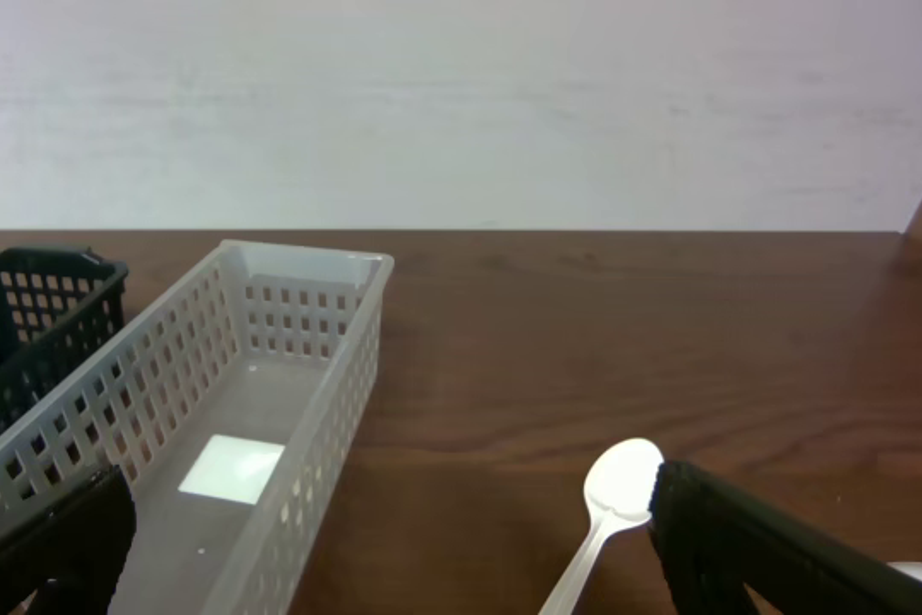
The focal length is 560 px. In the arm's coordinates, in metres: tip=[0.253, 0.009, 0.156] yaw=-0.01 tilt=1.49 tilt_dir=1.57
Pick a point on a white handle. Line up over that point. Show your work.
White handle: at (566, 583)
Where the gripper would land: below the picture
Offset right in the picture ≈ 0.081 m
Offset up in the picture ≈ 0.099 m
Picture right, in the arm's axes = (cos(yaw), sin(yaw)) = (cos(-0.01), sin(-0.01)) = (1.000, -0.010)
Picture up, in the arm's axes = (-sin(yaw), cos(yaw)) = (0.010, 1.000)
Move = offset right × picture right + offset up × picture up = 0.081 × (1.000, -0.010) + 0.099 × (0.010, 1.000) = (0.082, 0.098) m
Target = tip + move = (0.253, 0.009) + (0.082, 0.098) = (0.335, 0.107) m
Length of the move = √(0.082² + 0.098²) = 0.128 m
Lined up before moving (within 0.02 m)? 0.128 ≥ 0.02, so no
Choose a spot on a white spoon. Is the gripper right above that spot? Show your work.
White spoon: at (618, 484)
Where the gripper would land: below the picture
Offset right in the picture ≈ 0.123 m
Offset up in the picture ≈ 0.153 m
Picture right, in the arm's axes = (cos(yaw), sin(yaw)) = (cos(-0.01), sin(-0.01)) = (1.000, -0.010)
Picture up, in the arm's axes = (-sin(yaw), cos(yaw)) = (0.010, 1.000)
Move = offset right × picture right + offset up × picture up = 0.123 × (1.000, -0.010) + 0.153 × (0.010, 1.000) = (0.125, 0.152) m
Target = tip + move = (0.253, 0.009) + (0.125, 0.152) = (0.378, 0.161) m
Length of the move = √(0.125² + 0.152²) = 0.197 m
Lined up (within 0.02 m)? 0.197 ≥ 0.02, so no
